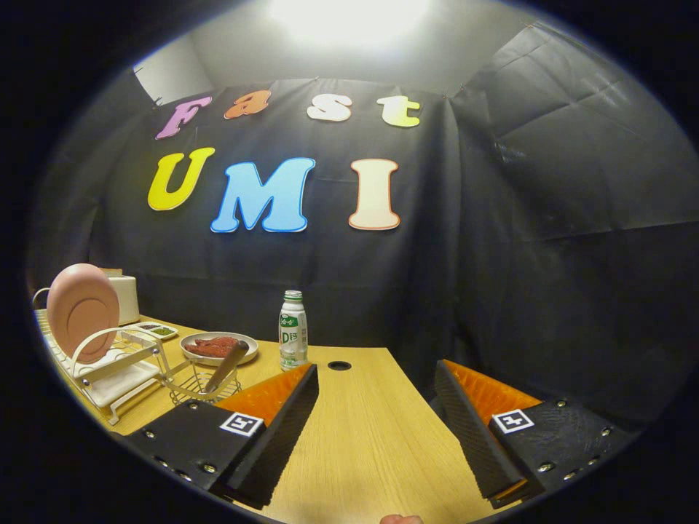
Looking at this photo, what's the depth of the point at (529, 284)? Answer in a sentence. Along the camera's viewing axis, the point at (529, 284) is 46.1 cm out.
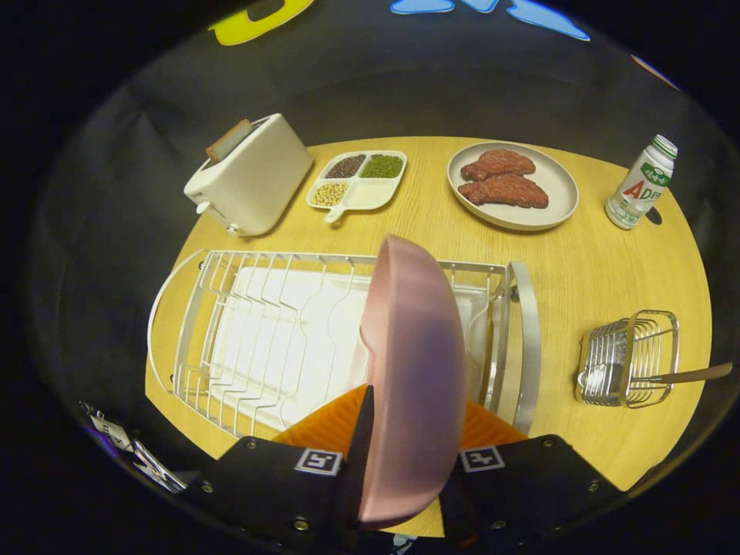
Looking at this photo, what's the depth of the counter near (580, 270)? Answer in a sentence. Along the camera's viewing axis, the counter near (580, 270) is 24.3 cm out.
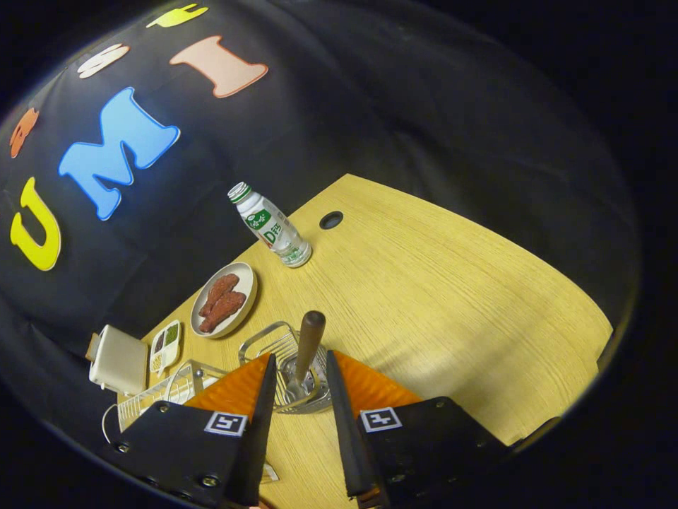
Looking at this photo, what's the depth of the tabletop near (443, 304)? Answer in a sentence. Along the camera's viewing axis, the tabletop near (443, 304) is 26.3 cm out.
